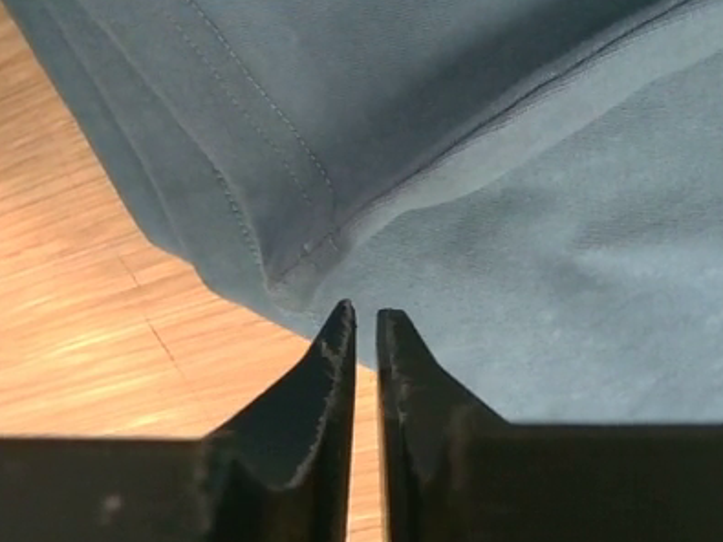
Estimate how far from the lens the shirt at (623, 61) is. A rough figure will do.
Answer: 13 centimetres
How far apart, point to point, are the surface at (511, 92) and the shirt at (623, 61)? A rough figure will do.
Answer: 2 centimetres
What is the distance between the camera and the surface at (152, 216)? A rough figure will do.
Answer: 18 centimetres
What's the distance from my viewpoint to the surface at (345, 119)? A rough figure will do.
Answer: 16 centimetres
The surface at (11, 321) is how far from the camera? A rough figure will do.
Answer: 22 centimetres
